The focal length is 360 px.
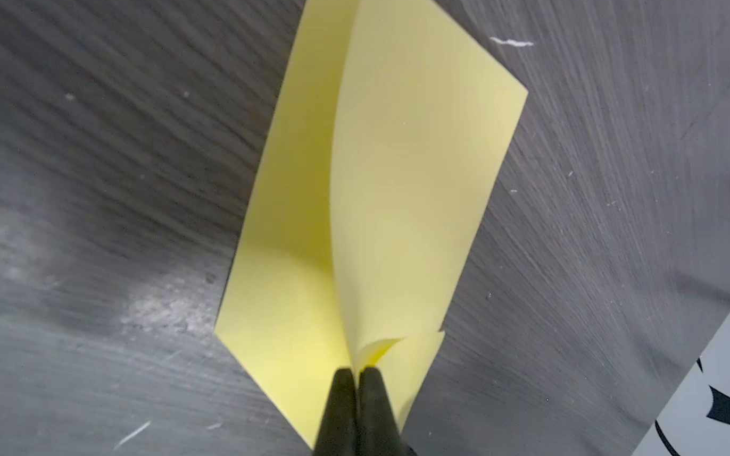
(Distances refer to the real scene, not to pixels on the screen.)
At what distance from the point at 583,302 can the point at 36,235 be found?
0.286 meters

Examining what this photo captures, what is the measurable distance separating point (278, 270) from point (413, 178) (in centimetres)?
5.4

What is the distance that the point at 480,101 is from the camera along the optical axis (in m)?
0.128

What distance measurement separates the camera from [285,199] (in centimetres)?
10.5

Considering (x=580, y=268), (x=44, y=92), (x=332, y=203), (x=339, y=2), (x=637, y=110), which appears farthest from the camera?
(x=580, y=268)

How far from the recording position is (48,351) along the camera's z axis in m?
0.089

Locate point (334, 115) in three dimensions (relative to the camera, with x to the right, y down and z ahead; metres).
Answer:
(-0.009, -0.031, 0.101)

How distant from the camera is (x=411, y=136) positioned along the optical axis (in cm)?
11.7

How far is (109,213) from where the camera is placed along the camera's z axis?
8.2 centimetres

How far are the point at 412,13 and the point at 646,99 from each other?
165mm

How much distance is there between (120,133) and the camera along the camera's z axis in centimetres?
7.6

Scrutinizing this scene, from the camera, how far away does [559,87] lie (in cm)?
14.9

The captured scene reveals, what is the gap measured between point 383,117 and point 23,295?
0.101 m

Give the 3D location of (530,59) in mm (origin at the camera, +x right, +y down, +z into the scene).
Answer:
(63, -61, 134)

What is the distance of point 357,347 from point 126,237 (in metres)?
0.091

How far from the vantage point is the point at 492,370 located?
0.221m

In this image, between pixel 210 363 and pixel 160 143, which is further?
pixel 210 363

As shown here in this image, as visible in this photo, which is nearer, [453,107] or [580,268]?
[453,107]

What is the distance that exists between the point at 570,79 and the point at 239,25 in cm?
13.8

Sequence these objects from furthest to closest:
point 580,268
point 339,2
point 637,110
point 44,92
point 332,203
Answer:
point 580,268 → point 637,110 → point 332,203 → point 339,2 → point 44,92

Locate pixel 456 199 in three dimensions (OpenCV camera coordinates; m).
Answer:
(0.036, -0.011, 0.142)

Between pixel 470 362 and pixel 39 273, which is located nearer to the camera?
pixel 39 273

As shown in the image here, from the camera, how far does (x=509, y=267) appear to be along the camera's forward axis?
185 mm
